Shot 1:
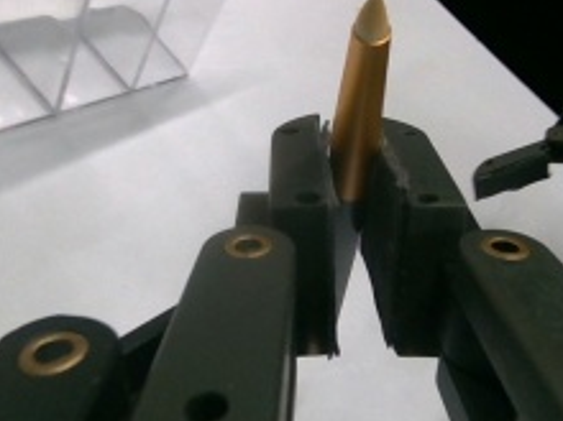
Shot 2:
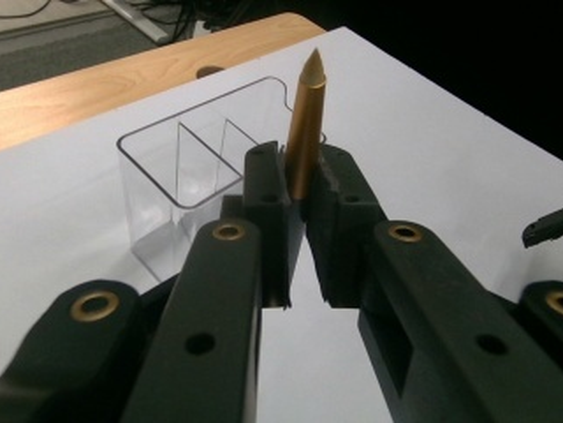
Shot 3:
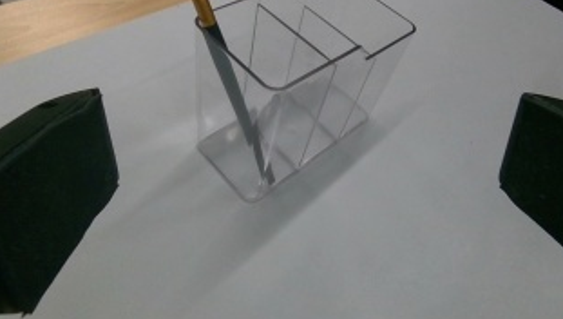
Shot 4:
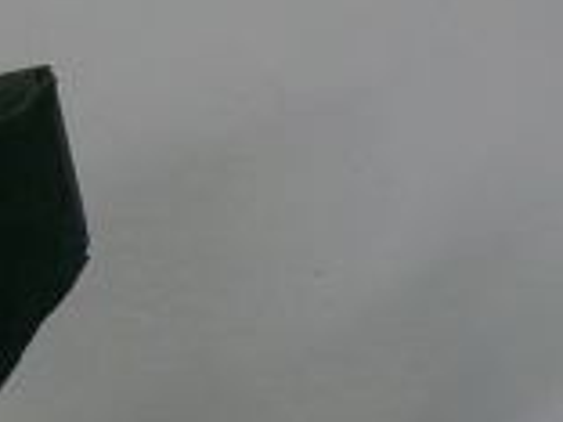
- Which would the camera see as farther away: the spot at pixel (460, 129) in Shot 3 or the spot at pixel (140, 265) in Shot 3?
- the spot at pixel (460, 129) in Shot 3
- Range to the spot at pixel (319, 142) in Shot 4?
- approximately 8.7 inches
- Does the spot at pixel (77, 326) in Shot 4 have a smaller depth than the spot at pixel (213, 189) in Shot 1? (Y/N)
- Y
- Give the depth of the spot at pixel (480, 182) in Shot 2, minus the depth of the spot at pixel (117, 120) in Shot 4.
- 7.6 inches
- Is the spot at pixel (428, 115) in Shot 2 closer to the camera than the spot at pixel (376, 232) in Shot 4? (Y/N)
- N
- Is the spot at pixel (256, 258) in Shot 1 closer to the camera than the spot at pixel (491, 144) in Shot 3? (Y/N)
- Y
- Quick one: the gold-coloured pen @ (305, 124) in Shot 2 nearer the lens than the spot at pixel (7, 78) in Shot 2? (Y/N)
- Y
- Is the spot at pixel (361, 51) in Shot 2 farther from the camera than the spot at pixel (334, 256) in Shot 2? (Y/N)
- Y
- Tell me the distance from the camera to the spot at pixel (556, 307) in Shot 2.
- approximately 2.5 inches
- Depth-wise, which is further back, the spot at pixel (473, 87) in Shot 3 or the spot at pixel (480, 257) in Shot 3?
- the spot at pixel (473, 87) in Shot 3
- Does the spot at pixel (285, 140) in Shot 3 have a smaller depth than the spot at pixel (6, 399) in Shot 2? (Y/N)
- N
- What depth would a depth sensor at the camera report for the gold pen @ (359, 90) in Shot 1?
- approximately 3.8 inches
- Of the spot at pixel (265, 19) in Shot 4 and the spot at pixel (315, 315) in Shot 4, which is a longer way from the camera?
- the spot at pixel (265, 19) in Shot 4
